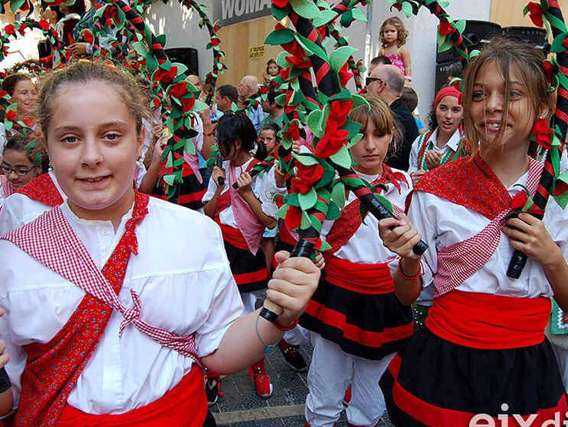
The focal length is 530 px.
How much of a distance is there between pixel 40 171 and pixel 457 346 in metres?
2.79

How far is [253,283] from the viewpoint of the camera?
12.9 ft

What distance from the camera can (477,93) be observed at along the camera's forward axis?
2.11 metres

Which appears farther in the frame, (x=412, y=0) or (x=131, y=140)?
(x=412, y=0)

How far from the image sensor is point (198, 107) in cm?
297

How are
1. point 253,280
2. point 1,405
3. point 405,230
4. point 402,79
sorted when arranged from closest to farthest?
point 1,405 < point 405,230 < point 253,280 < point 402,79

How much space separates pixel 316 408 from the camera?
2835mm

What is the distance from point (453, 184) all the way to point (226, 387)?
101 inches

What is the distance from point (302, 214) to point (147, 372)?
0.63 metres

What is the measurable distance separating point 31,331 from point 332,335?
68.9 inches

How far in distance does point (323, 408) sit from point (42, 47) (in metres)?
4.74

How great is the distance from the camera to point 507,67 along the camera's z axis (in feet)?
6.58

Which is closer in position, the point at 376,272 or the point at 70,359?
the point at 70,359

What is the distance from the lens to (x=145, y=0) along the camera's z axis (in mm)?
4298

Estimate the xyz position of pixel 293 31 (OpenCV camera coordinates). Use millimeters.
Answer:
(26, -525, 1533)

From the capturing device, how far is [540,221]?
6.27ft

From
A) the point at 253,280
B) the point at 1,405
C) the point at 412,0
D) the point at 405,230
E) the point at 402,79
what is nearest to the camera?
the point at 1,405

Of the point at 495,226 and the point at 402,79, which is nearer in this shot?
the point at 495,226

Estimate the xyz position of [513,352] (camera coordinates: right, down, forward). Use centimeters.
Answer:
(83, 50, 196)

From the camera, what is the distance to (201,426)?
1680mm

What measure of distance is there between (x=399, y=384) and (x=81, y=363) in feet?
3.90

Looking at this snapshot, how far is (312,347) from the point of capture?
15.1 ft

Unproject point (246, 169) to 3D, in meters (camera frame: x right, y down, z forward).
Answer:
(-0.29, -0.34, 4.05)
